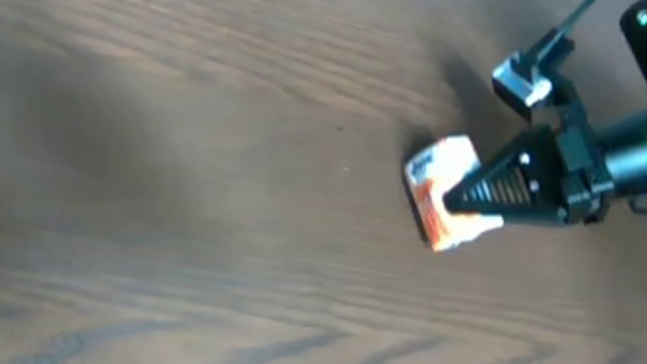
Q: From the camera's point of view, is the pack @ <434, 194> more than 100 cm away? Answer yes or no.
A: No.
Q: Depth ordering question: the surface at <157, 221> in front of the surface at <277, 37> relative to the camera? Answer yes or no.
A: Yes.
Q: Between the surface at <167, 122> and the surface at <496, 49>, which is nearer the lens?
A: The surface at <167, 122>.
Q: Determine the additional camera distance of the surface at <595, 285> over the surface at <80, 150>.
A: 19.6 cm.
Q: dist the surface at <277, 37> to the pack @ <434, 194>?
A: 17.7 cm.
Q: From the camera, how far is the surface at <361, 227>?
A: 49.5 cm.
